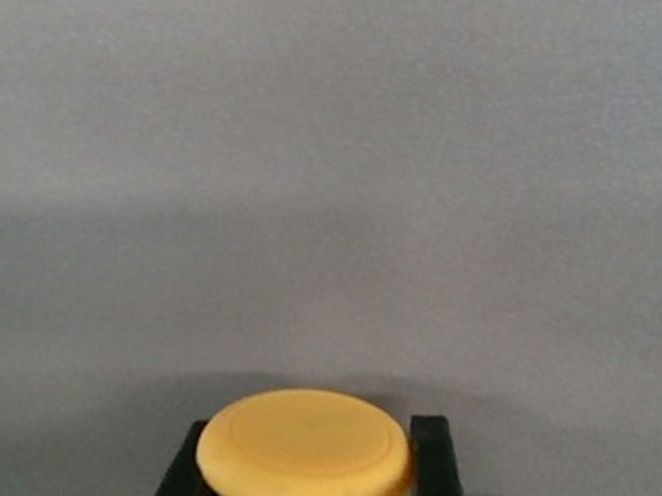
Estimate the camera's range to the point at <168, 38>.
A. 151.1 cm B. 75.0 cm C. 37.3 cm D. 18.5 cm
D.
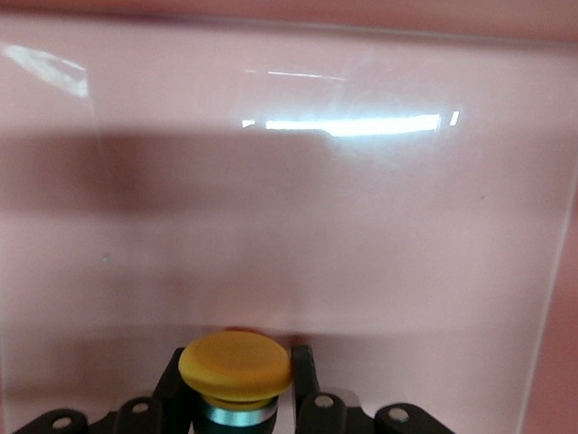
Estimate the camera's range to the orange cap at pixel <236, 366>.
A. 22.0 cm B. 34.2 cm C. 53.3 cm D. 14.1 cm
D.
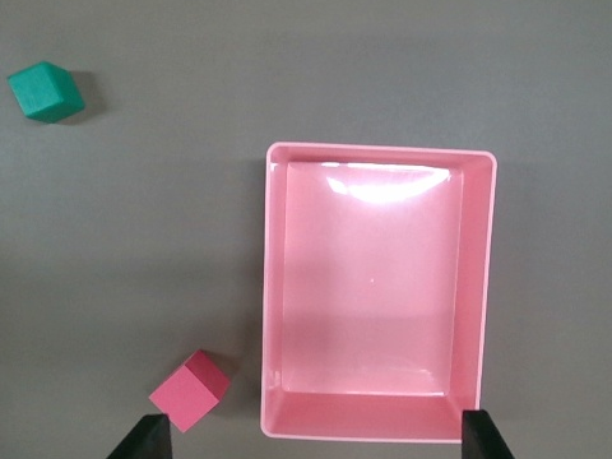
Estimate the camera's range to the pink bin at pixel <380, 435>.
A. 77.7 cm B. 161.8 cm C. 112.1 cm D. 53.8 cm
D.
